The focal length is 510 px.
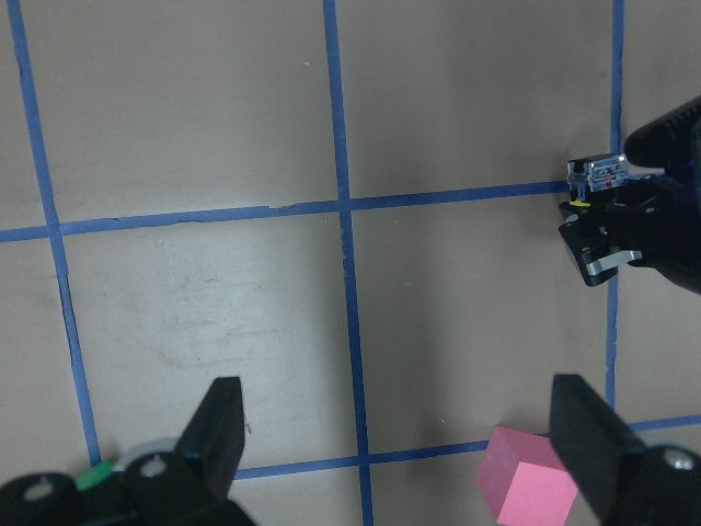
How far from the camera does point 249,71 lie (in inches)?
16.04

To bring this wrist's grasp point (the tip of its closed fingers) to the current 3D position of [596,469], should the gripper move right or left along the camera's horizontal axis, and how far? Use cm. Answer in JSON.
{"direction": "right", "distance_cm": 4.2}

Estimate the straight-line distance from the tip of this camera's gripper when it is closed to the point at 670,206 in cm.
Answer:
24.6

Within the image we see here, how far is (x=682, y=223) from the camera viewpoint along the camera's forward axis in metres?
0.301

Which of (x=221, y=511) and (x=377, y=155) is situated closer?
(x=221, y=511)

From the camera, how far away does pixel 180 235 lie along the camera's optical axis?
0.426 metres

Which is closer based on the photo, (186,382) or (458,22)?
(458,22)

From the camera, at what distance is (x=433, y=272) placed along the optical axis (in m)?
0.451

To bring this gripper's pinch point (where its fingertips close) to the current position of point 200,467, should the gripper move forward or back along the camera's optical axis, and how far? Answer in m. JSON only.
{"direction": "back", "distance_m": 0.050}

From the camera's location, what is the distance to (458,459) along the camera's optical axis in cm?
48.7

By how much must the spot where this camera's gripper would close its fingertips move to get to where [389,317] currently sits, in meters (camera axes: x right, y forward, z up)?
(0.015, 0.296, -0.011)

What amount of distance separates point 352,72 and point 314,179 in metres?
0.090

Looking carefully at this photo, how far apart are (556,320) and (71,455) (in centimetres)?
45.2

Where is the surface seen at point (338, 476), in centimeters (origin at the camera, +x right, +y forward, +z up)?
(-1.9, 48.0, -20.1)

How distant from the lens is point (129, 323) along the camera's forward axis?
0.436 metres

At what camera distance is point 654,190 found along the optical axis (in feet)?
1.080

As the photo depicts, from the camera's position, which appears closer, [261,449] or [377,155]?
[377,155]

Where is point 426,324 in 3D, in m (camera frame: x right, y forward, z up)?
(0.060, 0.459, -0.057)

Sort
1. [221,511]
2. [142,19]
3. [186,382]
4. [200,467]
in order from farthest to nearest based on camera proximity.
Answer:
[186,382] → [142,19] → [200,467] → [221,511]

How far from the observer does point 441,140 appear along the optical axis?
430 millimetres

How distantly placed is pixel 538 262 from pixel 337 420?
0.231 meters

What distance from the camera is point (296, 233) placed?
0.434 meters

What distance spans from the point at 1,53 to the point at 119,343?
0.245 m

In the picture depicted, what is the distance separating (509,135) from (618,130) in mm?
96

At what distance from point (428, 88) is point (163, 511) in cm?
39.4

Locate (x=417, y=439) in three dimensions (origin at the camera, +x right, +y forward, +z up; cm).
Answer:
(5.5, 47.9, -16.7)

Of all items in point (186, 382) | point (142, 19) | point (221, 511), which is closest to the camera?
point (221, 511)
